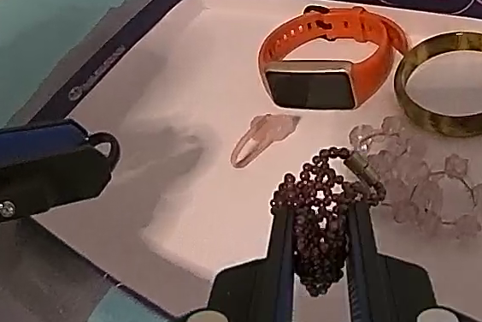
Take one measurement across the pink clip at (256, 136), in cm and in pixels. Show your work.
Real size ≈ 3.2 cm
Edges: (230, 155), (288, 115)
Apparent size = √((288 − 230)² + (155 − 115)²) = 70 px
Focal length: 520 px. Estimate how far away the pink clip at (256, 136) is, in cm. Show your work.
Distance = focal length × real size ÷ apparent size = 520 × 3.2 ÷ 70 = 23.8 cm
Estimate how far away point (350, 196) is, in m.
0.122
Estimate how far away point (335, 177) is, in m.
0.127
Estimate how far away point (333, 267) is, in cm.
11.5
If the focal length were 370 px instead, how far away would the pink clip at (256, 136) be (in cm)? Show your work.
Distance = focal length × real size ÷ apparent size = 370 × 3.2 ÷ 70 = 16.9 cm
